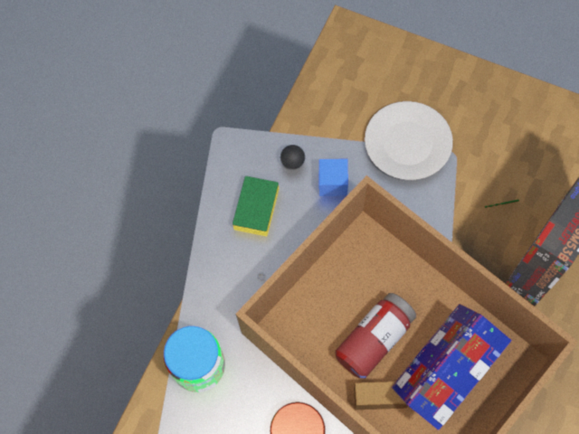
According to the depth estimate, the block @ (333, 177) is 5 feet from the camera.
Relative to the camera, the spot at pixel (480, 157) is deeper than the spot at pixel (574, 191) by 1 foot.
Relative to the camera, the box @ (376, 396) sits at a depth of 4 feet.
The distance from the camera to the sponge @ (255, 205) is 5 feet.
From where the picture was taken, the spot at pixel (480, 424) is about 4 feet away.
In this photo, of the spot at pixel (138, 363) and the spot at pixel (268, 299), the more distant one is the spot at pixel (138, 363).
